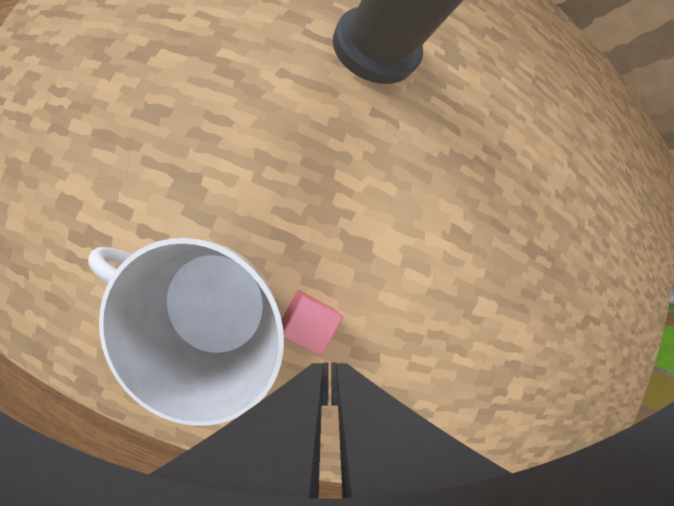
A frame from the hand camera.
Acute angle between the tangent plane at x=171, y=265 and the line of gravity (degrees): 8°
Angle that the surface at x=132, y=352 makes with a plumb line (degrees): 1°
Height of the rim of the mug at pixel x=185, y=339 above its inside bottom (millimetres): 98 mm
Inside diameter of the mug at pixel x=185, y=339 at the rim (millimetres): 94 mm
